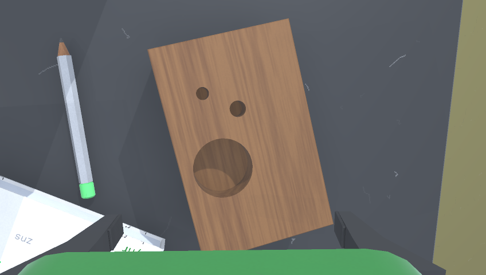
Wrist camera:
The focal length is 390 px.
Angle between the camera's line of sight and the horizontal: 80 deg
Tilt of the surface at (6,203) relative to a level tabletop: 0 deg
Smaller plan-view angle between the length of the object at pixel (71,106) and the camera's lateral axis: 83 deg
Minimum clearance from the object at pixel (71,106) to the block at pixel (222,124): 5 centimetres
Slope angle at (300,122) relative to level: 0 deg
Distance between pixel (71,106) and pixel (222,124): 10 centimetres
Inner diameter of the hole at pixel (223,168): 3 centimetres
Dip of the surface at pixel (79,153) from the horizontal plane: 1 deg
